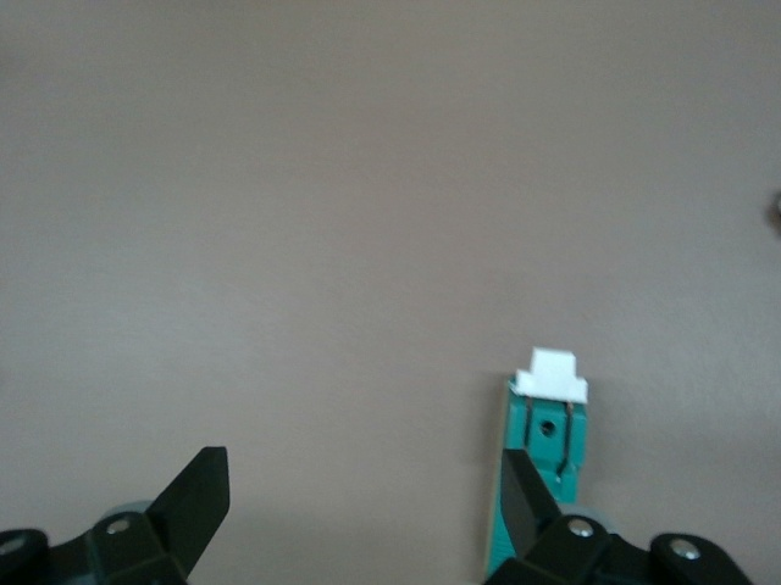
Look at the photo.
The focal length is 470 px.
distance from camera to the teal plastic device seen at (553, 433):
26.3 centimeters
